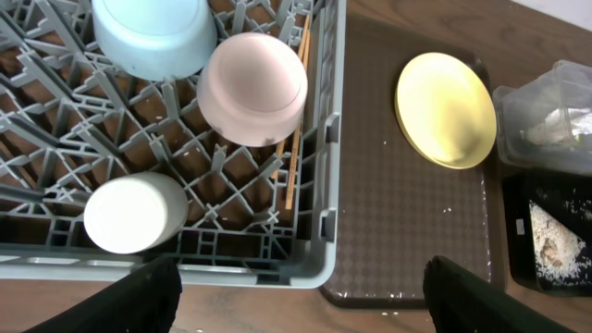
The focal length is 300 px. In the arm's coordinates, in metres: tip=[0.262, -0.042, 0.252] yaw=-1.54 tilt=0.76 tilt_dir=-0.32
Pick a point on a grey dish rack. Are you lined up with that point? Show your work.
Grey dish rack: pixel (93, 102)
Where the gripper would land if lowered straight down: (223, 251)
Gap right in the image ≈ -0.145 m
Gap up in the image ≈ 0.151 m
Image right, in the arm's axes = (cos(yaw), sin(yaw)) = (cos(-1.54), sin(-1.54)) = (0.031, -1.000)
Image up, in the arm's axes = (-sin(yaw), cos(yaw)) = (1.000, 0.031)
Move = gap right · image right + gap up · image up = -0.145 · (0.031, -1.000) + 0.151 · (1.000, 0.031) = (0.147, 0.150) m
Goal = tip + move = (0.262, -0.042) + (0.147, 0.150) = (0.409, 0.108) m
Length of the move = √(0.147² + 0.150²) = 0.210 m
Lined up (within 0.02 m)? 0.210 ≥ 0.02, so no
